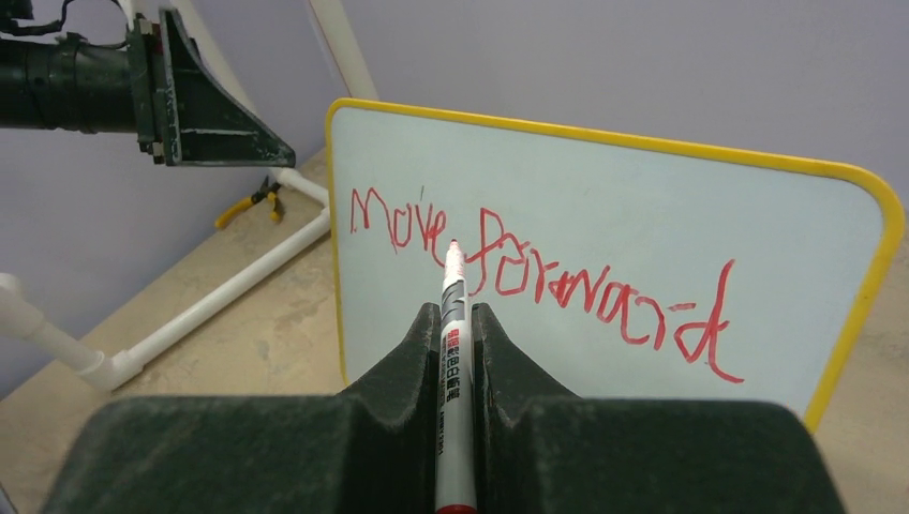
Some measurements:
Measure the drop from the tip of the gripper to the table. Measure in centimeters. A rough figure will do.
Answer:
28 cm
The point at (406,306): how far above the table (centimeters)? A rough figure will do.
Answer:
13 cm
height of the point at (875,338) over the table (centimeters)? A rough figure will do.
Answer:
0 cm
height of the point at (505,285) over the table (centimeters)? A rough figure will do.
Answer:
18 cm
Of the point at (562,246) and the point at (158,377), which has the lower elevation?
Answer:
the point at (158,377)
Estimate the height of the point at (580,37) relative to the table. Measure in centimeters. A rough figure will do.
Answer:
17 cm
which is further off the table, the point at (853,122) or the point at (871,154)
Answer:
the point at (853,122)
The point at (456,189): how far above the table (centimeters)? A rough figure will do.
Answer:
22 cm
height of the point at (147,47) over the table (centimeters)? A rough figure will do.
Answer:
34 cm
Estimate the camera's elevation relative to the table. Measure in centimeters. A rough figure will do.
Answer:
40 cm
